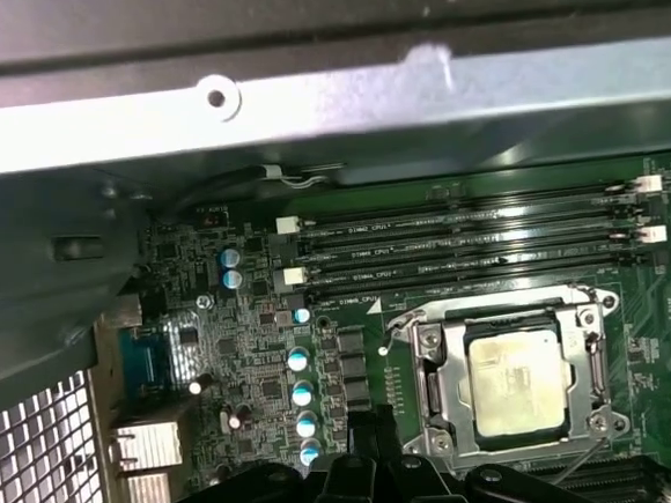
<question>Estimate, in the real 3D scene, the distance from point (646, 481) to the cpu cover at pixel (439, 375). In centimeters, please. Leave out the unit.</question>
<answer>10.5</answer>
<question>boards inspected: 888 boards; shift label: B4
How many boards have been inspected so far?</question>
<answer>888 boards have been inspected so far.</answer>
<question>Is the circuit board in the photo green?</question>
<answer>Yes, the circuit board is green.</answer>
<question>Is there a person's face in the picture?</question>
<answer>No, there isn't.</answer>
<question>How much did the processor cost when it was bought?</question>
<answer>I can't tell what the processor cost from a photo.</answer>
